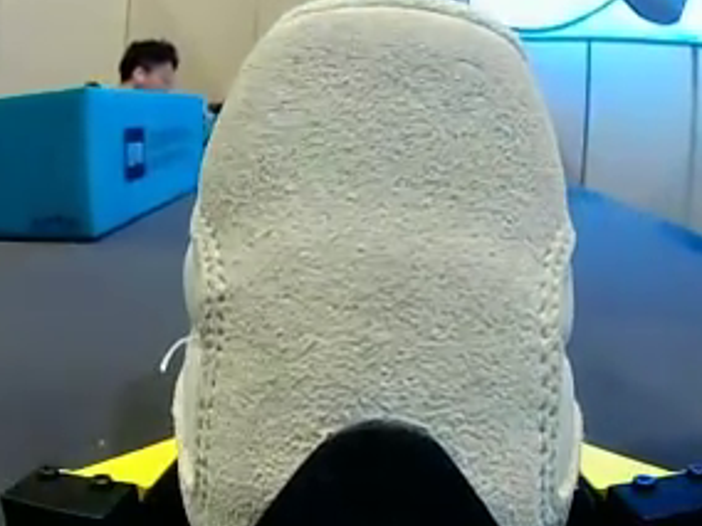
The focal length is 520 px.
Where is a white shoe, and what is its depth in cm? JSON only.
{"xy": [384, 243], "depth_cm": 9.0}
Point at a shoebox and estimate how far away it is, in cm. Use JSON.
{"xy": [70, 164], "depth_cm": 41.0}
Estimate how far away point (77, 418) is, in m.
0.170
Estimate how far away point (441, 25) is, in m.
0.098
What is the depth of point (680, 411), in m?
0.185
